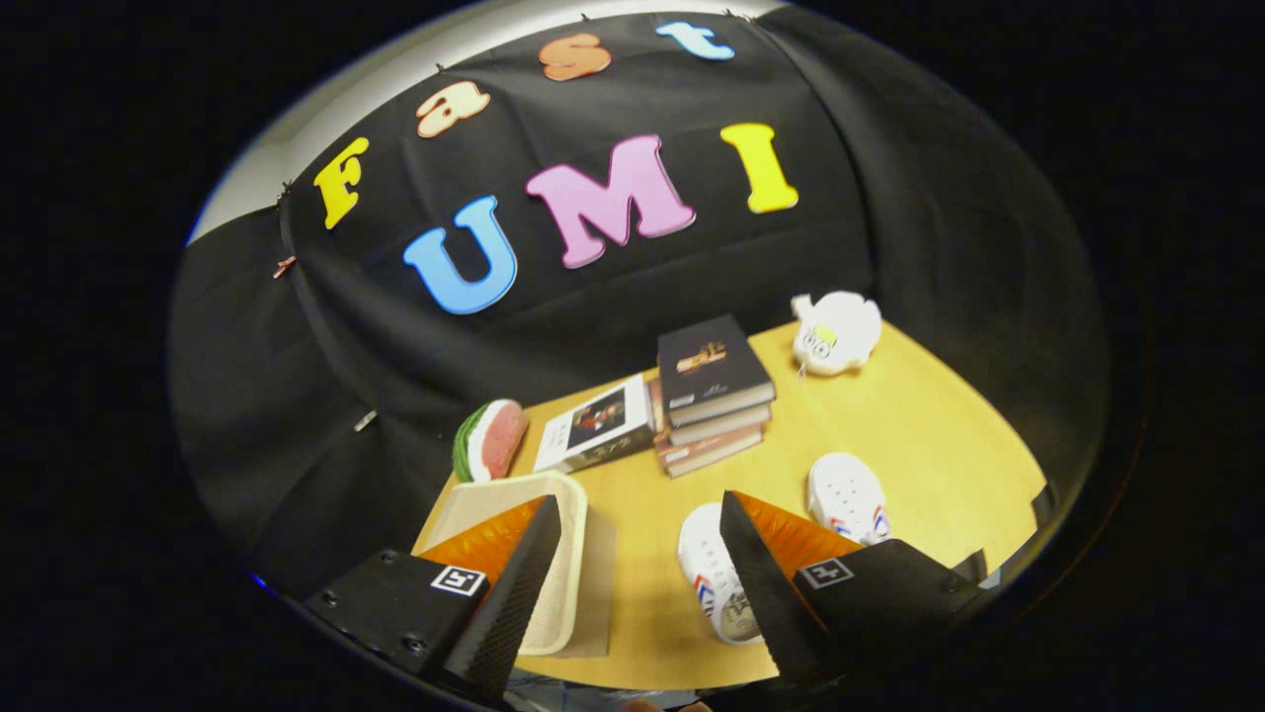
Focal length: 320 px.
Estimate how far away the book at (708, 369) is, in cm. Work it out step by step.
Actual size: about 16.9 cm
Edge pixels: (662, 382), (756, 356)
Size in the image = sqrt((756 - 662)^2 + (382 - 356)^2) = 98 px
Depth = focal length * actual size / size in the image = 320 * 16.9 / 98 = 55.2 cm
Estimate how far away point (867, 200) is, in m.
0.669
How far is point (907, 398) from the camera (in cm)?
41.2
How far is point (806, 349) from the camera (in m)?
0.558
